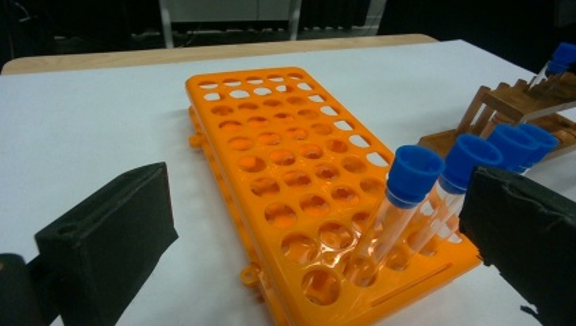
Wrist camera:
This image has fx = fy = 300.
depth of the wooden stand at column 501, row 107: 0.233 meters
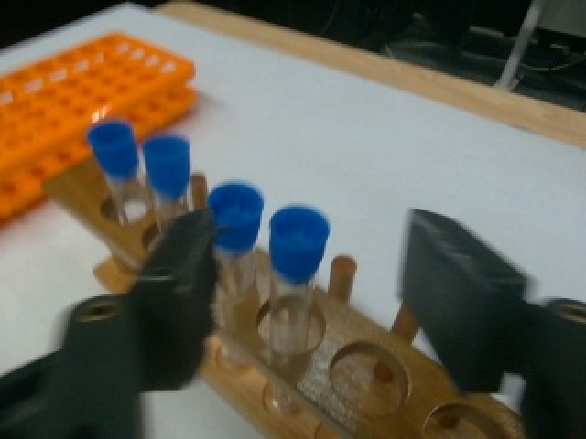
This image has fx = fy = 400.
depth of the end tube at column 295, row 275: 0.110 meters
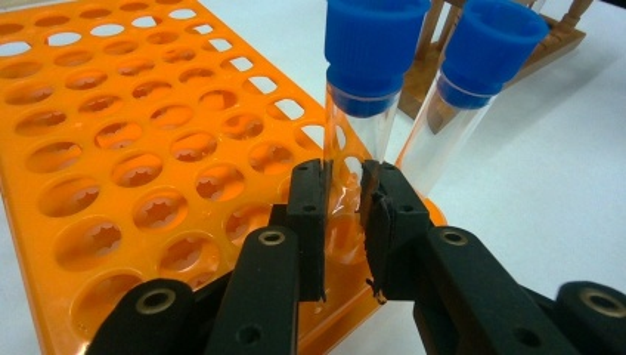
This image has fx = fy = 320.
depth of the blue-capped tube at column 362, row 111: 0.061 meters
